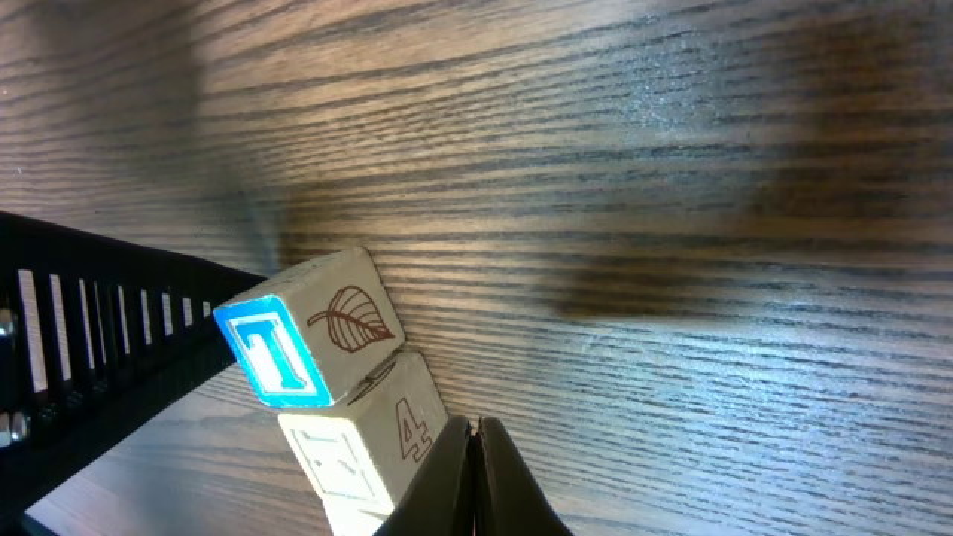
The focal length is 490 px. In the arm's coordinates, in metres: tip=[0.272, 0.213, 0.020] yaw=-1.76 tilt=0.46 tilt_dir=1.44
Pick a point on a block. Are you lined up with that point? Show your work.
Block: at (313, 329)
Spot straight below the gripper: (528, 356)
Gap right in the picture ≈ -0.043 m
Gap up in the picture ≈ 0.011 m
Picture right, in the arm's axes = (cos(yaw), sin(yaw)) = (cos(-1.76), sin(-1.76)) = (-0.188, -0.982)
Picture up, in the arm's axes = (-sin(yaw), cos(yaw)) = (0.982, -0.188)
Move = gap right × picture right + gap up × picture up = -0.043 × (-0.188, -0.982) + 0.011 × (0.982, -0.188) = (0.019, 0.040) m
Goal = tip + move = (0.272, 0.213) + (0.019, 0.040) = (0.291, 0.253) m
Length of the move = √(0.019² + 0.040²) = 0.044 m
Lined up (within 0.02 m)? 0.044 ≥ 0.02, so no
